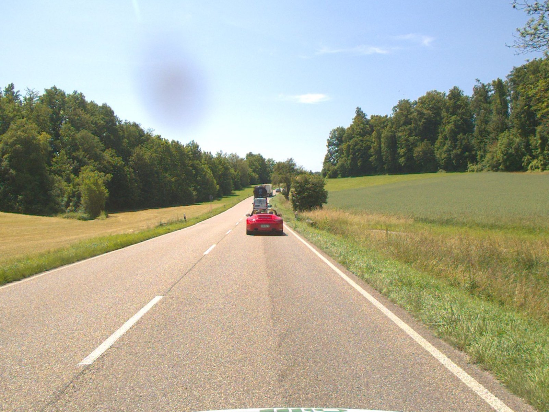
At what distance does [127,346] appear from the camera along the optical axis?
6.15 metres

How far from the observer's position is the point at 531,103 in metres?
24.1

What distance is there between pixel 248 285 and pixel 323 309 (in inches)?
111

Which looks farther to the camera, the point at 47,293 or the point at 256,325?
the point at 47,293

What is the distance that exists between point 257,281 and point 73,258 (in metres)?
7.65

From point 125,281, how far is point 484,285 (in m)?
9.16

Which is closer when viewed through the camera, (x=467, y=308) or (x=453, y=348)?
(x=453, y=348)

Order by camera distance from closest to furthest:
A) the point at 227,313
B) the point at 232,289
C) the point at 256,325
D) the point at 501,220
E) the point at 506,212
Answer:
the point at 256,325 < the point at 227,313 < the point at 232,289 < the point at 501,220 < the point at 506,212

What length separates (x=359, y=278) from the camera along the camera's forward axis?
11946mm

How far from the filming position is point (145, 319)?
764 cm

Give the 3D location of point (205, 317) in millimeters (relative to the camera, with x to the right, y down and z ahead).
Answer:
(-962, 1473, 7718)

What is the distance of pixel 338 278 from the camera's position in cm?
1196

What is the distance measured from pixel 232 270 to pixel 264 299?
4.28 metres

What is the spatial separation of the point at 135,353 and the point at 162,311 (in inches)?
95.7

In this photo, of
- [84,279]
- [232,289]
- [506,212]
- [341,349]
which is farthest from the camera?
[506,212]

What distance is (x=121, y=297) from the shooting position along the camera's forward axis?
9.67 m

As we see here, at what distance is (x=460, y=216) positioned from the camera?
4584cm

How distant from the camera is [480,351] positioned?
18.6ft

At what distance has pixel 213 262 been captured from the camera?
50.3ft

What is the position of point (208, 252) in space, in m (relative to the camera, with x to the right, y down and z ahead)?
(-2.19, 1.46, 18.50)

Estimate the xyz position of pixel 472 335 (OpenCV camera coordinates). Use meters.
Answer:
(2.21, 1.37, 6.16)

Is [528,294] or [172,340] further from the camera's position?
[528,294]

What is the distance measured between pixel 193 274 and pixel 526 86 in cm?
1968
